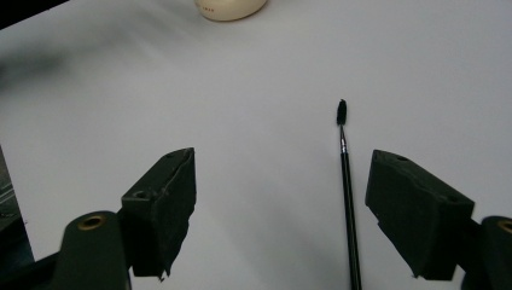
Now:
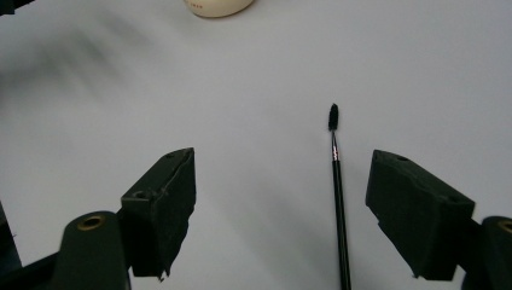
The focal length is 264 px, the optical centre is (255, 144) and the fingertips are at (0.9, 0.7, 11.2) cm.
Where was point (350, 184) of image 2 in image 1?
[358, 178]
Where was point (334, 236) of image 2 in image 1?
[342, 231]
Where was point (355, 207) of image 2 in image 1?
[361, 204]
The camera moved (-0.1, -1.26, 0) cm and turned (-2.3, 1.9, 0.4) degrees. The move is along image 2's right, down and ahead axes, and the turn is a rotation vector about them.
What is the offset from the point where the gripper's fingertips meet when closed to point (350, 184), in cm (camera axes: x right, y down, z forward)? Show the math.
Match in image 1: (358, 178)
Lens distortion: small
Corrected for the turn = (358, 178) rotated by (2.3, -1.9, -0.4) degrees = (348, 166)
Disparity in y = 166 − 184 = -18 px
Pixels from centre = 166 − 144 = 22 px
Depth = (focal length × move down − pixels from centre × move ahead) ÷ disparity = (264 × (-1.26) − 22 × 0) ÷ (-18) = (-332.64 − 0) ÷ (-18) = -332.64 ÷ (-18) = 18.5 cm
Right of the camera = (x − centre x) × depth ÷ focal length = (350 − 255) × 18.5 ÷ 264 = 6.7 cm
Down from the camera = (y − centre y) × depth ÷ focal length = (184 − 144) × 18.5 ÷ 264 = 2.8 cm
From the fingertips = (right, down, depth) − fingertips = (6.7, 2.8, 18.5) − (0.9, 0.7, 11.2) = (5.8, 2.1, 7.3) cm
If I closed now, would that point be between the fingertips? no
